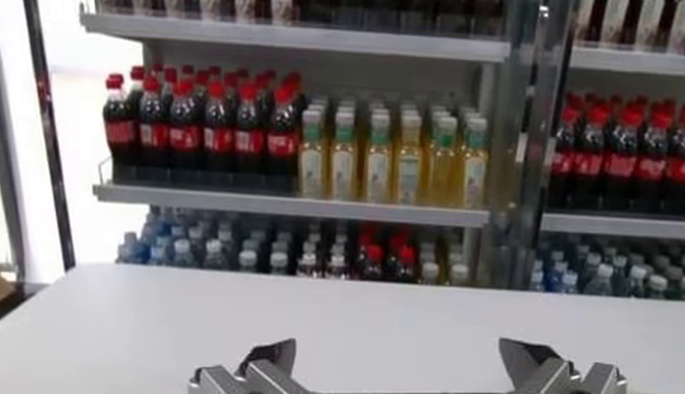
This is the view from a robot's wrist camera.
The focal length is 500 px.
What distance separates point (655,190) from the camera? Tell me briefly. The camera is 108.1 centimetres from point (655,190).
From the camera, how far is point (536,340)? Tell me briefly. Its depth is about 49.4 centimetres.
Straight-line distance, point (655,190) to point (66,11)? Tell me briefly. About 179.4 centimetres apart.
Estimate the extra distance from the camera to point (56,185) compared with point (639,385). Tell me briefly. It's 63.1 centimetres deeper.
